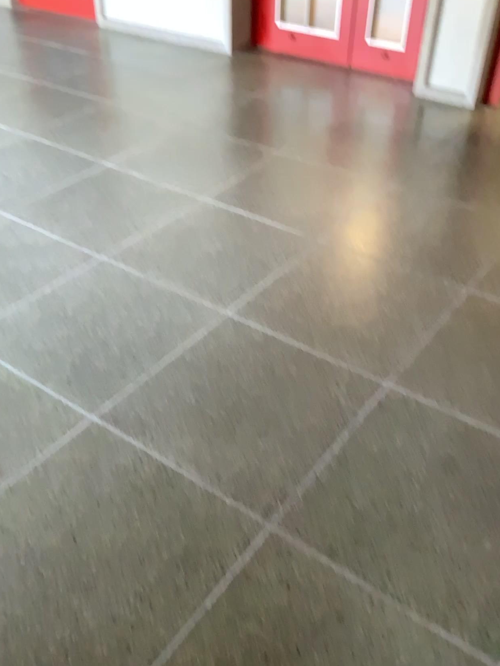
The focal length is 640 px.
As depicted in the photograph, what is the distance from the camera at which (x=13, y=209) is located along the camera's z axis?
3112 millimetres

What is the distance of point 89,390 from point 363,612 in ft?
3.64

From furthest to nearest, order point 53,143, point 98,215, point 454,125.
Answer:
1. point 454,125
2. point 53,143
3. point 98,215

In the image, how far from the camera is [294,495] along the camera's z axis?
1.77 meters

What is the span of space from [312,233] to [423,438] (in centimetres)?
129

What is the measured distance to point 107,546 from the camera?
5.38 ft

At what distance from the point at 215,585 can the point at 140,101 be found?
352cm

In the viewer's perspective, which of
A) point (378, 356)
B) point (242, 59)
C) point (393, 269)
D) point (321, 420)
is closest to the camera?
point (321, 420)

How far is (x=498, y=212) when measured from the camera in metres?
3.17

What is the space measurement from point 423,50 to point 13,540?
404 cm

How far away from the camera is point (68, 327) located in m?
2.37

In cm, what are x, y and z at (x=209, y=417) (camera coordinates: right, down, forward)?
(-13, 26, 202)

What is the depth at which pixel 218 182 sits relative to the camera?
3374 mm

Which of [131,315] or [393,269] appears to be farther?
[393,269]

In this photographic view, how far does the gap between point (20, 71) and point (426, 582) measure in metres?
4.72

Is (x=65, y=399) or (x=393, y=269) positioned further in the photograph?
(x=393, y=269)

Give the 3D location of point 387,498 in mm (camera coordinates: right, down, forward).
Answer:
(378, 455, 1769)

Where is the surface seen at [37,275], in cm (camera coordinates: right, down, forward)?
(-87, -23, 264)

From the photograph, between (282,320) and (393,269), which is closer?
(282,320)

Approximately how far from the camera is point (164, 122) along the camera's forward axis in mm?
4004

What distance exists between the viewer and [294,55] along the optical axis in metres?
4.94

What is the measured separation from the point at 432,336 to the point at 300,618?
1.22m

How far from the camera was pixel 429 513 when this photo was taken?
1735mm
